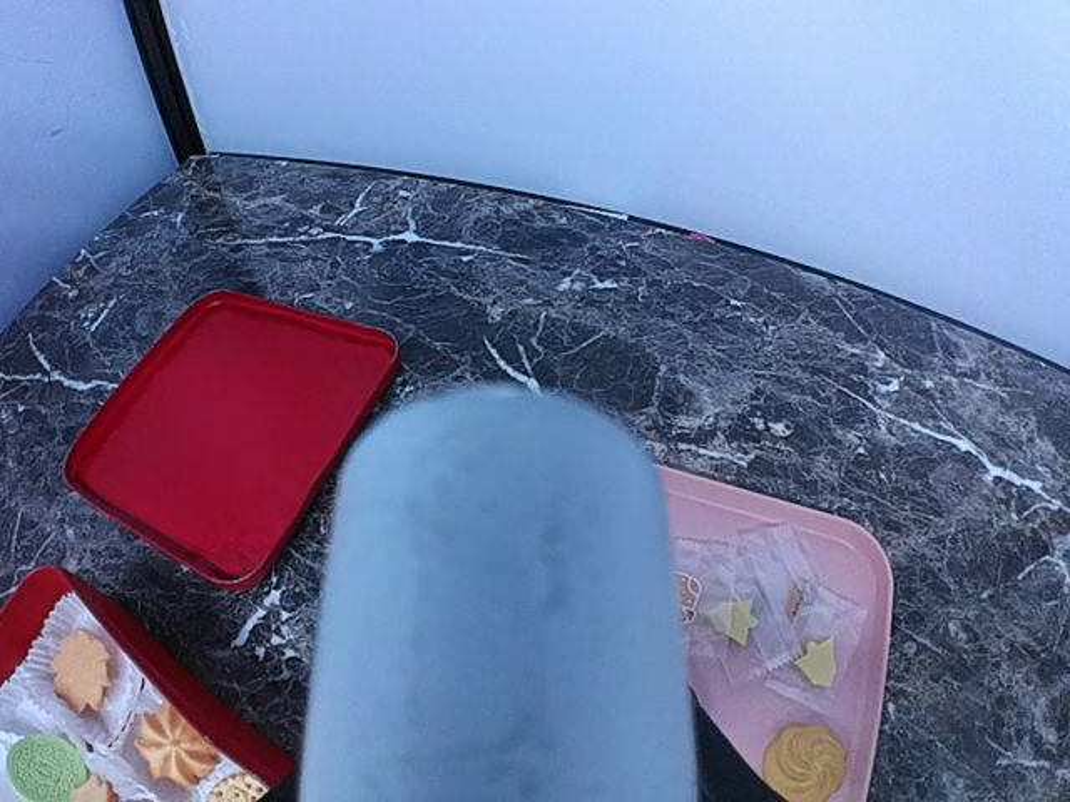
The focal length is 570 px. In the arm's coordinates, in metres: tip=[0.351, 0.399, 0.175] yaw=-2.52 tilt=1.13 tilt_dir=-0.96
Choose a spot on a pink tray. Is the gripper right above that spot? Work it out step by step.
Pink tray: pixel (708, 510)
Where the gripper would land: (519, 753)
Offset right in the image ≈ 0.099 m
Offset up in the image ≈ 0.117 m
Image right, in the arm's axes = (cos(yaw), sin(yaw)) = (cos(-2.52), sin(-2.52)) = (-0.813, -0.582)
Image up, in the arm's axes = (-sin(yaw), cos(yaw)) = (0.582, -0.813)
Move = offset right × image right + offset up × image up = 0.099 × (-0.813, -0.582) + 0.117 × (0.582, -0.813) = (-0.012, -0.153) m
New position = tip + move = (0.351, 0.399) + (-0.012, -0.153) = (0.339, 0.246) m
Length of the move = √((-0.012)² + (-0.153)²) = 0.153 m
Lined up (within 0.02 m)? 0.153 ≥ 0.02, so no
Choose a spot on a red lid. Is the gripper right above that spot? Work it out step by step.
Red lid: pixel (209, 451)
Where the gripper would land: (519, 753)
Offset right in the image ≈ -0.188 m
Offset up in the image ≈ 0.155 m
Image right, in the arm's axes = (cos(yaw), sin(yaw)) = (cos(-2.52), sin(-2.52)) = (-0.813, -0.582)
Image up, in the arm's axes = (-sin(yaw), cos(yaw)) = (0.582, -0.813)
Move = offset right × image right + offset up × image up = -0.188 × (-0.813, -0.582) + 0.155 × (0.582, -0.813) = (0.243, -0.017) m
New position = tip + move = (0.351, 0.399) + (0.243, -0.017) = (0.594, 0.382) m
Length of the move = √(0.243² + (-0.017)²) = 0.244 m
Lined up (within 0.02 m)? 0.244 ≥ 0.02, so no
